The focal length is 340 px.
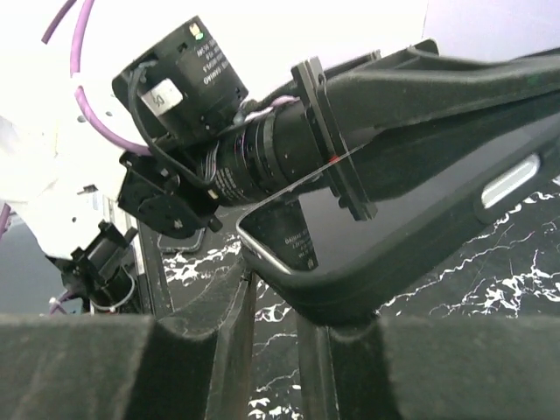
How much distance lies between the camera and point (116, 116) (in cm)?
24.3

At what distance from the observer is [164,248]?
58.8cm

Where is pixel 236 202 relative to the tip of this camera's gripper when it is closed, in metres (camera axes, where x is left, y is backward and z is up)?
(0.027, -0.078, 0.027)

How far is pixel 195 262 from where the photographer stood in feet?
1.858

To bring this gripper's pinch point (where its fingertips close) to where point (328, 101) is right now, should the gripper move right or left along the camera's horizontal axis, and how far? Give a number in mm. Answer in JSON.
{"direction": "right", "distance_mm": 20}

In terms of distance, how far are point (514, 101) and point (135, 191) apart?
22.3 centimetres

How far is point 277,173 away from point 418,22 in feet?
2.578

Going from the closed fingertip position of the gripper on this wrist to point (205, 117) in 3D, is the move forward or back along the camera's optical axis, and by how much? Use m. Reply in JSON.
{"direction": "forward", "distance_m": 0.043}

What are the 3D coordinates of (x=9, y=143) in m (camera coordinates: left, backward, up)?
(0.261, -0.327, 0.067)

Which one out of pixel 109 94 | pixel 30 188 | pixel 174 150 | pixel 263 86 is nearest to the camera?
pixel 174 150

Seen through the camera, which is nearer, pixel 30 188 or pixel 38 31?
pixel 30 188

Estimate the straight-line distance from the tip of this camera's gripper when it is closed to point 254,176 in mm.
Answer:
68

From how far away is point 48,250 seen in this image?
1.310 ft

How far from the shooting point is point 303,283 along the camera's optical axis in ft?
0.244

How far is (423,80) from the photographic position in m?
0.113

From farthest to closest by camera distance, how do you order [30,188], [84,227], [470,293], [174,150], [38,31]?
[38,31] → [470,293] → [84,227] → [30,188] → [174,150]

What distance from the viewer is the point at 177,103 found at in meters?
0.186

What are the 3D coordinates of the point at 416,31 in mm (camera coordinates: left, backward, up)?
(-318, -790, 422)

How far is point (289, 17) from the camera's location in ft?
2.172

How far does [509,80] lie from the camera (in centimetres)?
10.1

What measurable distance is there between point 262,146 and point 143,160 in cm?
9.6

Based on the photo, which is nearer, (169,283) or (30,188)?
(30,188)

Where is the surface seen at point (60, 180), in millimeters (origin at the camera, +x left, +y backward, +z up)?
(245, -379, 37)

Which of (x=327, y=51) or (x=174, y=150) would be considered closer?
(x=174, y=150)

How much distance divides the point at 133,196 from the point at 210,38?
123mm

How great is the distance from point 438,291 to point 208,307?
1.577 ft

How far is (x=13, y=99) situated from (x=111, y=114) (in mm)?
63
